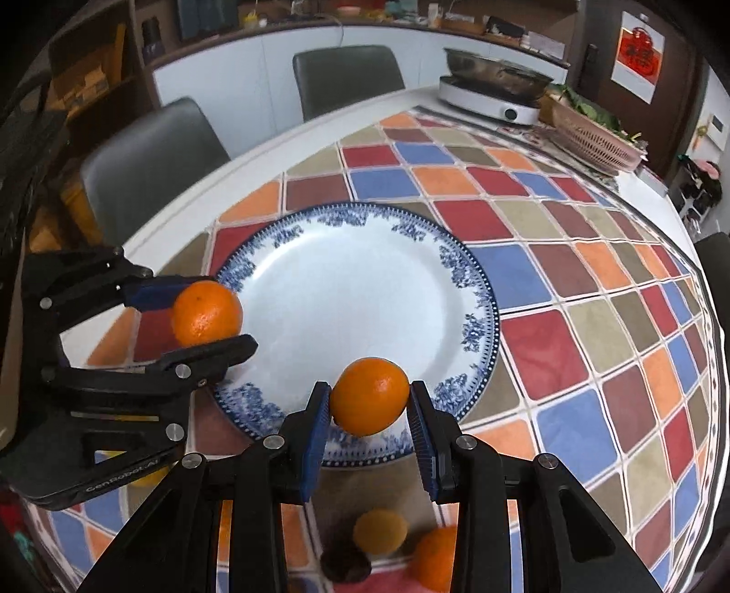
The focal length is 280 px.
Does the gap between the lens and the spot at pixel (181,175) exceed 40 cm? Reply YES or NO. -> YES.
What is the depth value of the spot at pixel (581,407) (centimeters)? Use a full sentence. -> Along the camera's viewing axis, the spot at pixel (581,407) is 15.6 cm out.
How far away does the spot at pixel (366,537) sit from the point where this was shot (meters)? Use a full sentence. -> The estimated depth of the spot at pixel (366,537) from the camera is 0.108 m.
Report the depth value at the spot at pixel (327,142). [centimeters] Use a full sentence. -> In camera coordinates, the spot at pixel (327,142) has a depth of 35.9 cm.
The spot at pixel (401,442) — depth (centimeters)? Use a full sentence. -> Measured from the camera, the spot at pixel (401,442) is 14.1 cm away.
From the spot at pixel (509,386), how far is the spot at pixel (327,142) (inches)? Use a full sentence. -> A straight line from the spot at pixel (509,386) to the spot at pixel (327,142) would be 15.4 in long.
